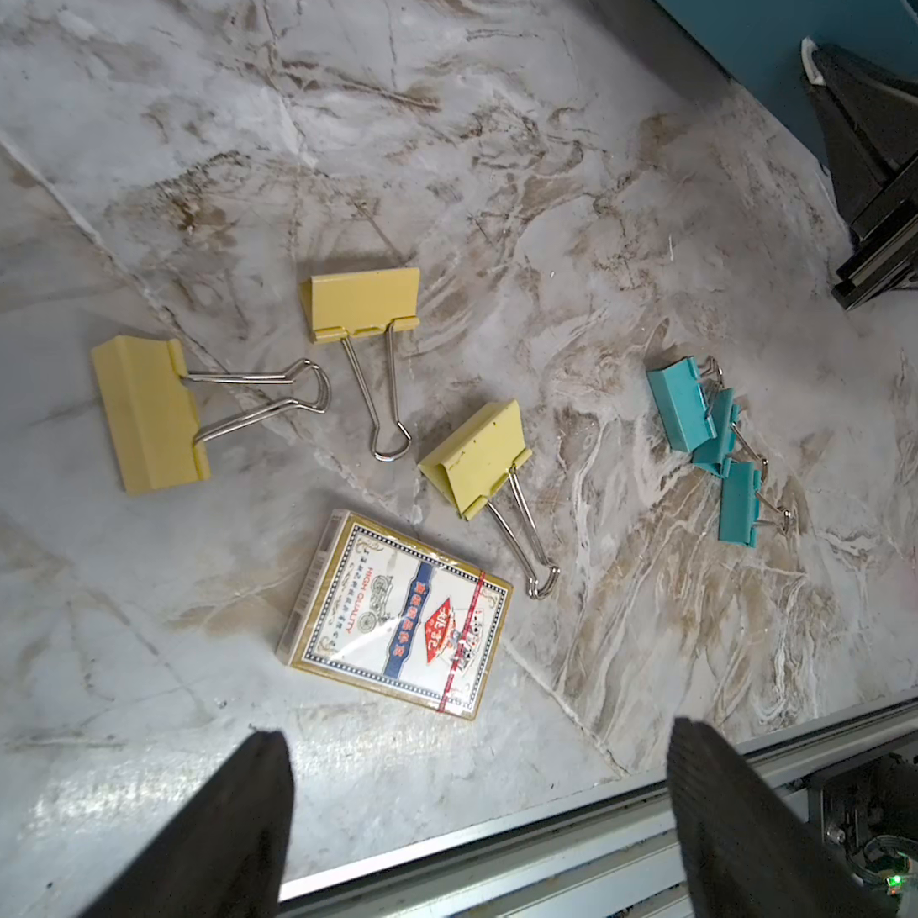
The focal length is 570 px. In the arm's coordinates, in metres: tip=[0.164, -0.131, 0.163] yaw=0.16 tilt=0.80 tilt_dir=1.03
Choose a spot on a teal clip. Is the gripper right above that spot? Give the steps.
Teal clip: pixel (673, 383)
Spot straight below the gripper: (263, 610)
Error right in the picture ≈ 0.225 m
Error up in the picture ≈ 0.105 m
Picture right, in the arm's axes = (cos(yaw), sin(yaw)) = (cos(0.16), sin(0.16)) = (0.987, 0.159)
Picture up, in the arm's axes = (-sin(yaw), cos(yaw)) = (-0.159, 0.987)
Move = error right * picture right + error up * picture up = 0.225 * (0.987, 0.159) + 0.105 * (-0.159, 0.987) = (0.205, 0.139) m
Goal = tip + move = (0.164, -0.131) + (0.205, 0.139) = (0.369, 0.008) m
Distance to move = sqrt(0.205^2 + 0.139^2) = 0.248 m
Lined up (within 0.02 m)? 0.248 >= 0.02, so no
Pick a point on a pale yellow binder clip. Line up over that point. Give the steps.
Pale yellow binder clip: pixel (483, 450)
Spot straight below the gripper: (263, 610)
Error right in the picture ≈ 0.091 m
Error up in the picture ≈ 0.061 m
Picture right, in the arm's axes = (cos(yaw), sin(yaw)) = (cos(0.16), sin(0.16)) = (0.987, 0.159)
Picture up, in the arm's axes = (-sin(yaw), cos(yaw)) = (-0.159, 0.987)
Move = error right * picture right + error up * picture up = 0.091 * (0.987, 0.159) + 0.061 * (-0.159, 0.987) = (0.080, 0.075) m
Goal = tip + move = (0.164, -0.131) + (0.080, 0.075) = (0.244, -0.056) m
Distance to move = sqrt(0.080^2 + 0.075^2) = 0.110 m
Lined up before moving (within 0.02 m)? 0.110 >= 0.02, so no
